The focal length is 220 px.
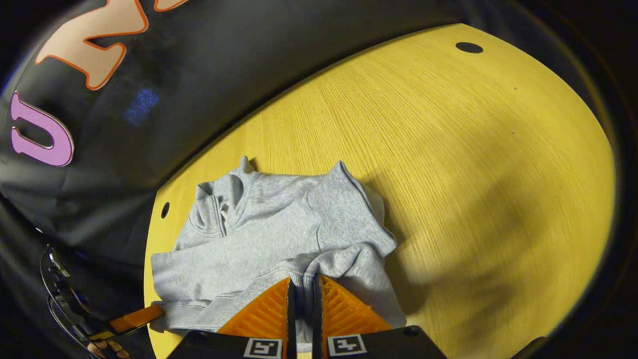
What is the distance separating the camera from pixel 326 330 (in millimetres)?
74

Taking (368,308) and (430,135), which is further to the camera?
(430,135)

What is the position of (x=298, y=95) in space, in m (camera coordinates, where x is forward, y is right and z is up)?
(0.402, -0.039, 0.195)

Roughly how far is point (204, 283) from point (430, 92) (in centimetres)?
45.1

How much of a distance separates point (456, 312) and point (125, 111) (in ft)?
1.976

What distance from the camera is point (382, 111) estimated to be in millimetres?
278

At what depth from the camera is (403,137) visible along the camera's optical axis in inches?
9.54

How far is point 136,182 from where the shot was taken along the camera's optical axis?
1.407ft

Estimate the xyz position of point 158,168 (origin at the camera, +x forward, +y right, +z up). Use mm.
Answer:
(454, -427, 41)

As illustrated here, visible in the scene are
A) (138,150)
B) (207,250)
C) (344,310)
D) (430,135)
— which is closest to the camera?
(344,310)

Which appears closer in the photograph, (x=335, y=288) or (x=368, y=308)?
(x=368, y=308)

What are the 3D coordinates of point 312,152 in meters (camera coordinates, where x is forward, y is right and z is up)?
(0.305, -0.009, 0.043)

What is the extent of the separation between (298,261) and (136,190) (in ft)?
1.942

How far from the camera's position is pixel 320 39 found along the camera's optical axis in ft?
1.017

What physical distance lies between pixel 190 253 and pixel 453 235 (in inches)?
14.40

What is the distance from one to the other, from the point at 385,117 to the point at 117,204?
27.94 inches

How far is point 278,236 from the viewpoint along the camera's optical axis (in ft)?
0.768

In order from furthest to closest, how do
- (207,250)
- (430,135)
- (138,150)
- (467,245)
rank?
(138,150)
(207,250)
(430,135)
(467,245)

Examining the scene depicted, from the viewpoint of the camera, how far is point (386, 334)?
61mm

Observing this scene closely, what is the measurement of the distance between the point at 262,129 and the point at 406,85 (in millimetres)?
280

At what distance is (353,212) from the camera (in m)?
0.168

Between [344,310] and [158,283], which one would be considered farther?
[158,283]

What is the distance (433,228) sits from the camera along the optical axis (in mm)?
177
